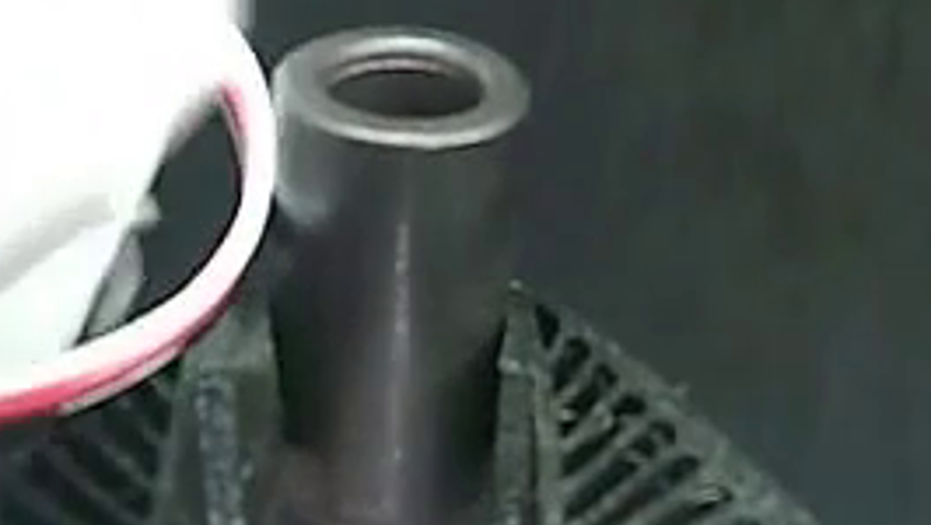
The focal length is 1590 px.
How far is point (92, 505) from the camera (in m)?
0.102
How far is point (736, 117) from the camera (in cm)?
24.0
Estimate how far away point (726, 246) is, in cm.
23.9
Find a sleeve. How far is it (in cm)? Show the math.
Location: (393, 267)
Edges: (271, 281), (509, 285)
Size in pixels = √((509 - 271)² + (285 - 281)²) = 238 px
Physical size ≈ 1.9 cm
Depth = focal length × physical size / size in pixels = 1590 × 1.9 / 238 = 12.7 cm
